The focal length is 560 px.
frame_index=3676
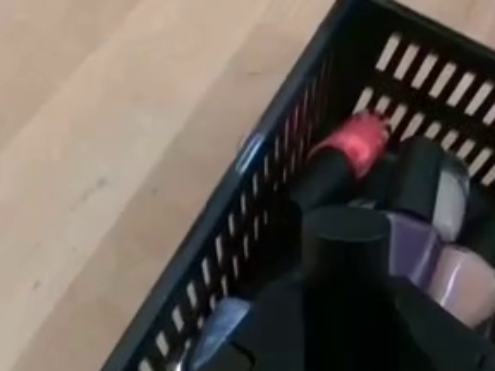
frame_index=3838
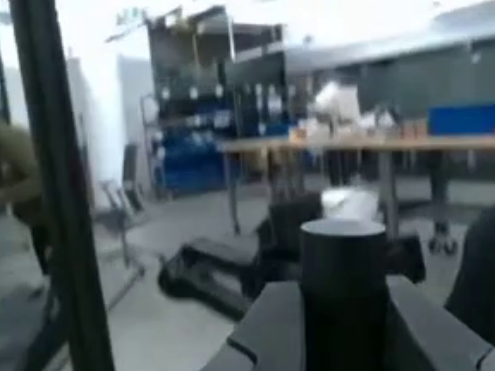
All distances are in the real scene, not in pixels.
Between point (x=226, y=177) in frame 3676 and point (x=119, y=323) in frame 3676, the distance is 6.2 cm.
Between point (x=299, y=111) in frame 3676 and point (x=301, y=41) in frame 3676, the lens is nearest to point (x=299, y=111) in frame 3676.
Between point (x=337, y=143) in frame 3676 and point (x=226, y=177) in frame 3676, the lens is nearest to point (x=226, y=177) in frame 3676.
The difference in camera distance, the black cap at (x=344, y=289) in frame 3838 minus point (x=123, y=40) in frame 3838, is -513.0 cm.
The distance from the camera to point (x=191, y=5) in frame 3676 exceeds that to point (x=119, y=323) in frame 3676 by 7.0 cm.
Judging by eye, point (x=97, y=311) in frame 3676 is 17.3 cm from the camera.
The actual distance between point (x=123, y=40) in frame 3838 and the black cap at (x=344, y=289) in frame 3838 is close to 542.3 cm.
